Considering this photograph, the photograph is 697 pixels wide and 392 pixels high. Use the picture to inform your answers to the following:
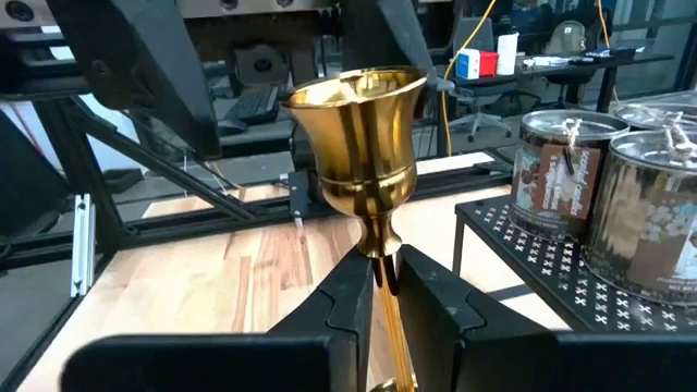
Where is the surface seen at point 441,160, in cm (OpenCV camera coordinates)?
(20.3, -8.9, 83.9)

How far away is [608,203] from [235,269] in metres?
0.463

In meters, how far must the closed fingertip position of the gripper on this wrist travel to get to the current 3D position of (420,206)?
0.549

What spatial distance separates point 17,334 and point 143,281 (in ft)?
0.462

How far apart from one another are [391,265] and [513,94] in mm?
4192

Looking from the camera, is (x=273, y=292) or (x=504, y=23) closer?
(x=273, y=292)

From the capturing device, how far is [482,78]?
2.196 m

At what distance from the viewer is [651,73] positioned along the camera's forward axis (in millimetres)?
3904

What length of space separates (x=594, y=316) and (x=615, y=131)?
14.2cm

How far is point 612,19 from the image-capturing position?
3.825 metres

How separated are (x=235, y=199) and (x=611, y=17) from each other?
4.799 meters

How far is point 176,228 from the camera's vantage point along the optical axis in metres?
0.619

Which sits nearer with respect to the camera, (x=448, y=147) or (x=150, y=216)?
(x=150, y=216)

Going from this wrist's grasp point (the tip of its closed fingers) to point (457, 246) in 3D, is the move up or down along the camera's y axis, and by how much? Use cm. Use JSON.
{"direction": "down", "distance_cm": 3.4}

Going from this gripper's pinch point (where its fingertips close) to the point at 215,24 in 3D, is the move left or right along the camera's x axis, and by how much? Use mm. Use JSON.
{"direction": "left", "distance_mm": 64}

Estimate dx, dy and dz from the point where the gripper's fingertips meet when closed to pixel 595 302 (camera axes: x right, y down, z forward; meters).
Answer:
(0.143, 0.049, 0.115)

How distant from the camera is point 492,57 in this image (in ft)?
7.105

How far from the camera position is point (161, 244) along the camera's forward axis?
602 mm

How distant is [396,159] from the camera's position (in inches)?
3.29

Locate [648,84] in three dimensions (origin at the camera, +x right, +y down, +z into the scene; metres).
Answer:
(3.305, -1.287, 3.940)

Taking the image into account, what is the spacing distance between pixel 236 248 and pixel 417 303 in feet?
1.761

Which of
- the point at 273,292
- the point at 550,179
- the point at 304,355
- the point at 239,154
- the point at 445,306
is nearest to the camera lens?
the point at 304,355

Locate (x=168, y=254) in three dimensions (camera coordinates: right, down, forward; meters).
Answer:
(-0.309, 0.092, 0.572)

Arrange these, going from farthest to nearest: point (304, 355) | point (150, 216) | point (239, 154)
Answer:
1. point (239, 154)
2. point (150, 216)
3. point (304, 355)

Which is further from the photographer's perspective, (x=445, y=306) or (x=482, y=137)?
(x=482, y=137)

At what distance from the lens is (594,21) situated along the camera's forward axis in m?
3.473

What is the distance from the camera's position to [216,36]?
5.34 inches
